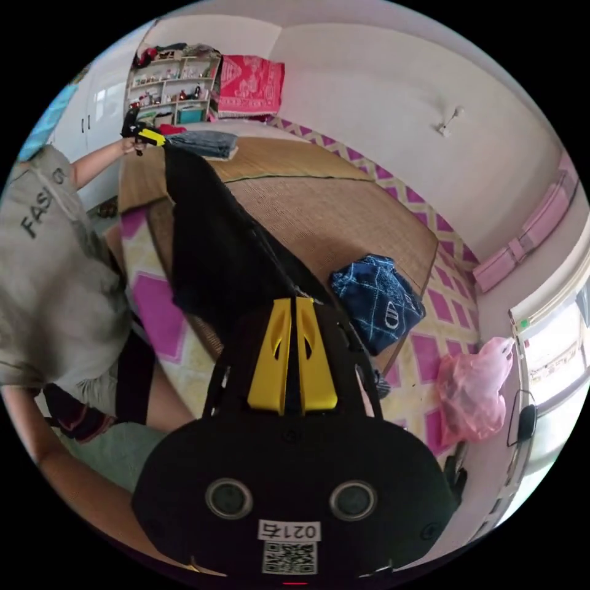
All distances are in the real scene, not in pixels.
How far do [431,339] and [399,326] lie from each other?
1.117 ft

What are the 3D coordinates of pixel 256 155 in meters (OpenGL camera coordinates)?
(-0.316, 1.110, -1.047)

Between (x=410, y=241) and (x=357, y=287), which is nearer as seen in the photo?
(x=357, y=287)

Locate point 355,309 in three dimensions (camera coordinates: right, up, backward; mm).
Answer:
(186, -29, -541)

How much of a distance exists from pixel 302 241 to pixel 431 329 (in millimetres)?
747

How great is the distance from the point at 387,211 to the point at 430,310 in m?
0.963

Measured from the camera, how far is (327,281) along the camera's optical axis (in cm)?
61.6

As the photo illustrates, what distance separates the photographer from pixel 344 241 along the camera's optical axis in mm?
792

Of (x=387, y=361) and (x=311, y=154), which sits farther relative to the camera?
(x=311, y=154)

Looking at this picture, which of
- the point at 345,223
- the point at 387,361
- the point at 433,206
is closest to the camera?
the point at 387,361

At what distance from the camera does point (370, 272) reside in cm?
60.4

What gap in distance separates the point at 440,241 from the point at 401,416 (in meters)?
2.025

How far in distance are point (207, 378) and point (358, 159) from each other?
102.90 inches

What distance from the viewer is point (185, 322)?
1.274ft

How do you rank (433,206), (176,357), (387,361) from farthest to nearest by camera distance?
(433,206)
(387,361)
(176,357)

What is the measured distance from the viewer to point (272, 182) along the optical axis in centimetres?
88.0

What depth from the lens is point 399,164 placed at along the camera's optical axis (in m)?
1.459

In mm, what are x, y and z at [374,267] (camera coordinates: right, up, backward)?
(286, 124, -606)

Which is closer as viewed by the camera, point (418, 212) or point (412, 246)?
point (412, 246)

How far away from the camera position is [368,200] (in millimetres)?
1255

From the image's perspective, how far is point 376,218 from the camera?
110.3 cm

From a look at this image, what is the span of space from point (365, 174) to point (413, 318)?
2.042 metres

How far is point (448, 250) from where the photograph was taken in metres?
1.563
